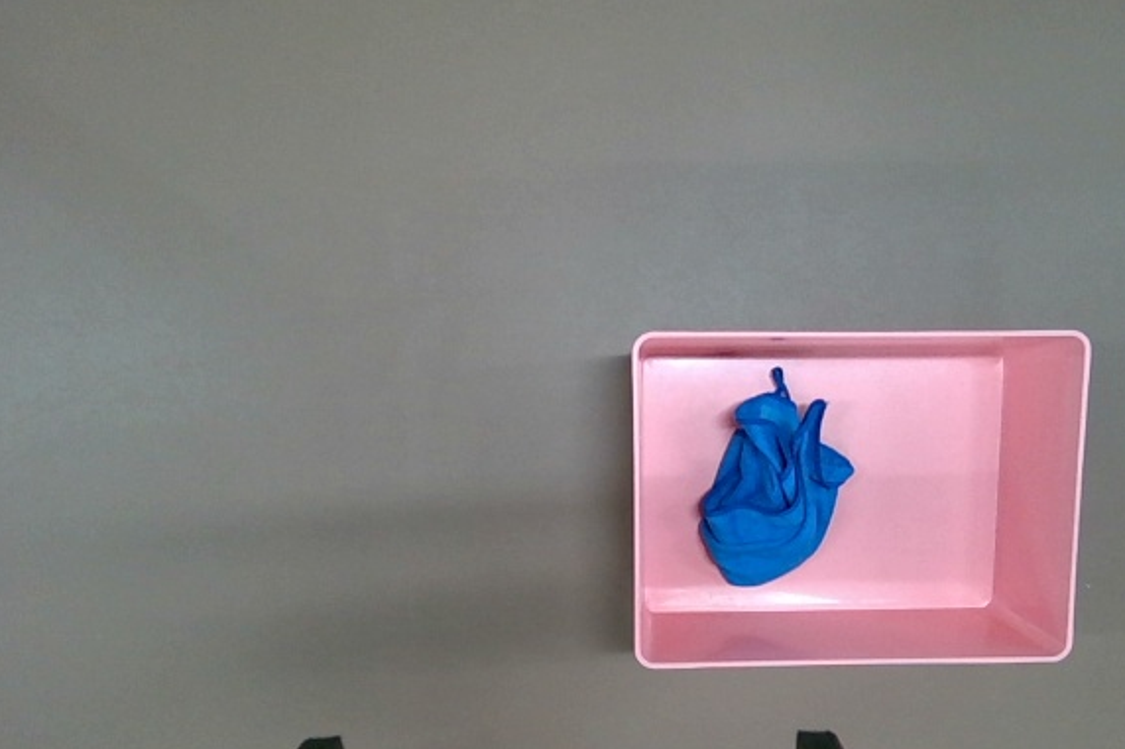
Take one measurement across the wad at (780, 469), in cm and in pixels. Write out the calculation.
True size ≈ 15.7 cm
Endpoints: (731, 582), (810, 404)
Apparent size = √((810 - 731)² + (582 - 404)²) = 195 px
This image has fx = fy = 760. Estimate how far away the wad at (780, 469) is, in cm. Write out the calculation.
Depth = focal length · true size / apparent size = 760 · 15.7 / 195 = 61.2 cm
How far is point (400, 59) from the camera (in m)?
0.586
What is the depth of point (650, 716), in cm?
65.7
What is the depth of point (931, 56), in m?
0.587
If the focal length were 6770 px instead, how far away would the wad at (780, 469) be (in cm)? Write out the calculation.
Depth = focal length · true size / apparent size = 6770 · 15.7 / 195 = 545.1 cm
